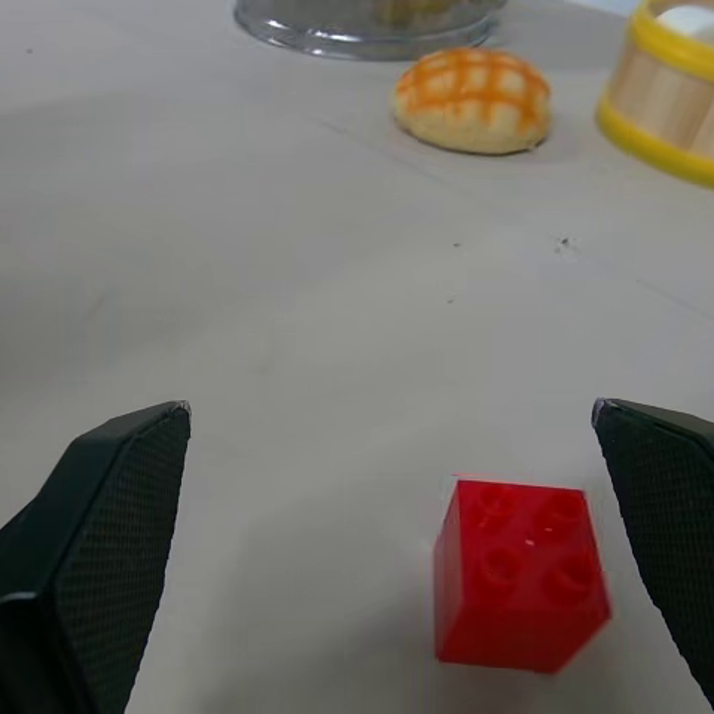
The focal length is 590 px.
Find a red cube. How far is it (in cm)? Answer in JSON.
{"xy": [519, 576], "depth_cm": 11.9}
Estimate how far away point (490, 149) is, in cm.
34.5
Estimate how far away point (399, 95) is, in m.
0.357
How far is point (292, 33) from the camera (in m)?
0.459
